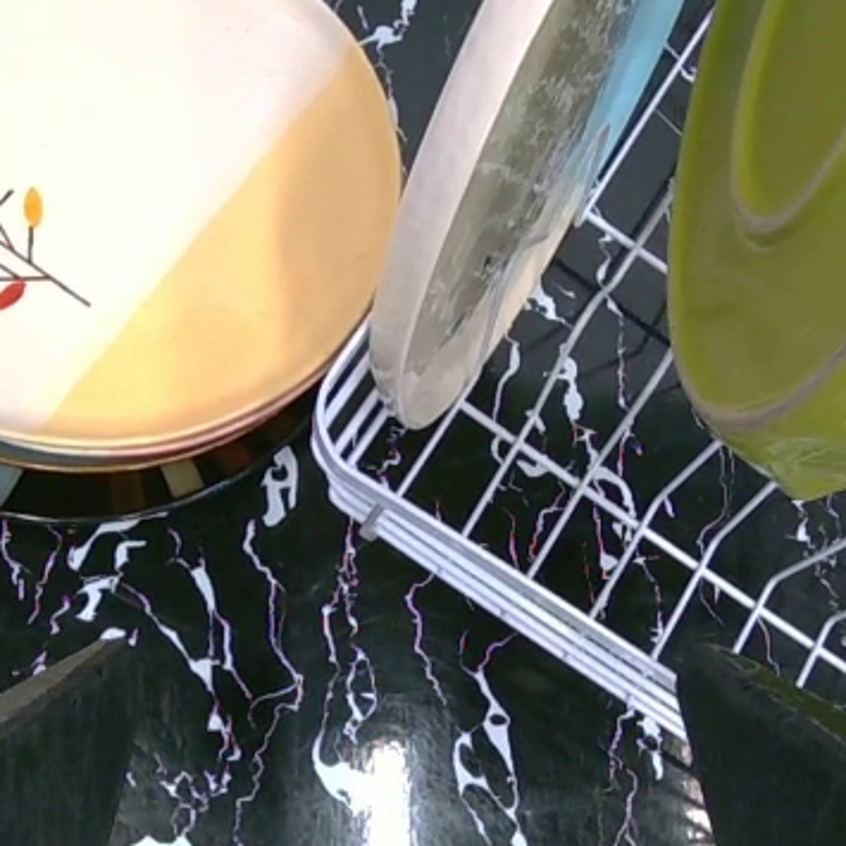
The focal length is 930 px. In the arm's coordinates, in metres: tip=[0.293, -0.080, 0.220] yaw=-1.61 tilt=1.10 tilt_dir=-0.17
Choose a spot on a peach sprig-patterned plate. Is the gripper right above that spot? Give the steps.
Peach sprig-patterned plate: pixel (77, 208)
Spot straight below the gripper: (283, 719)
Gap right in the picture ≈ -0.081 m
Gap up in the picture ≈ 0.164 m
Picture right, in the arm's axes = (cos(yaw), sin(yaw)) = (cos(-1.61), sin(-1.61)) = (-0.039, -0.999)
Picture up, in the arm's axes = (-sin(yaw), cos(yaw)) = (0.999, -0.039)
Move = gap right × picture right + gap up × picture up = -0.081 × (-0.039, -0.999) + 0.164 × (0.999, -0.039) = (0.167, 0.075) m
Goal = tip + move = (0.293, -0.080) + (0.167, 0.075) = (0.460, -0.005) m
Distance to move = √(0.167² + 0.075²) = 0.183 m
Lined up (within 0.02 m)? 0.183 ≥ 0.02, so no
